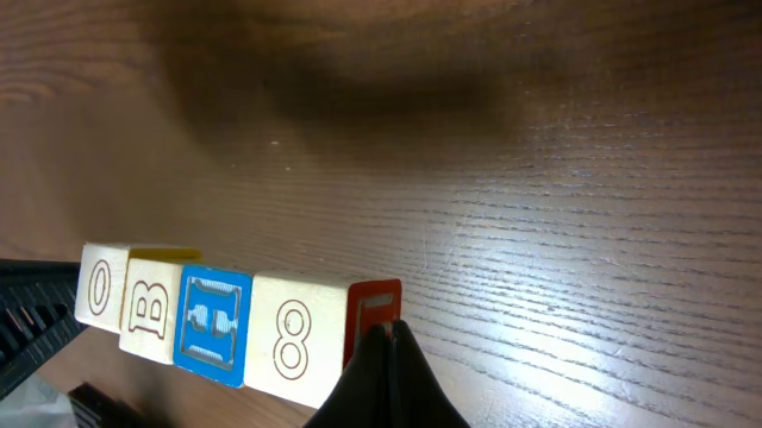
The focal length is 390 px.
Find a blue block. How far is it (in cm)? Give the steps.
Location: (216, 290)
Endpoints: (207, 377), (218, 270)
Size in pixels = √((218 − 207)² + (377 − 270)²) = 108 px
Physical size ≈ 3.0 cm
Distance from the camera = focal length × physical size / size in pixels = 390 × 3.0 / 108 = 10.8 cm
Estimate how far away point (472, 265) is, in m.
0.183
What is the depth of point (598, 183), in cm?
14.6
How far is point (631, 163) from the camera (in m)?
0.139
